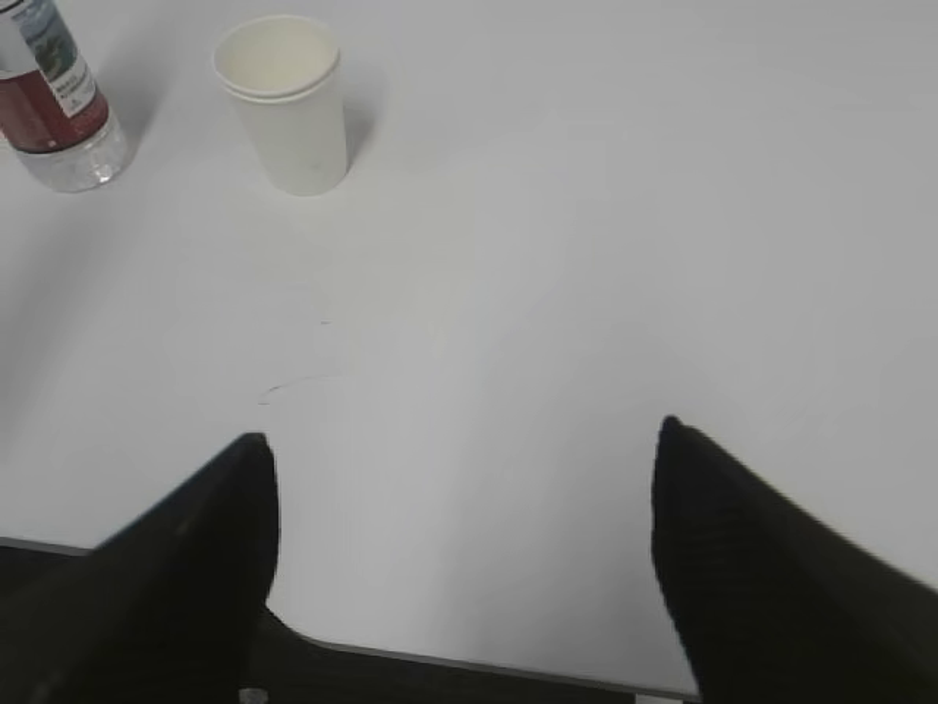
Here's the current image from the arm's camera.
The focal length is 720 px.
**Question:** Should someone behind the camera, looking the same way, grab the bottle at pixel column 60, row 125 with their left or right hand if they want to reach across their body?
**Answer:** right

**Question:** If the hand sits mid-frame, which side of it, left or right, has less room to spare because of the bottle at pixel column 60, row 125?
**Answer:** left

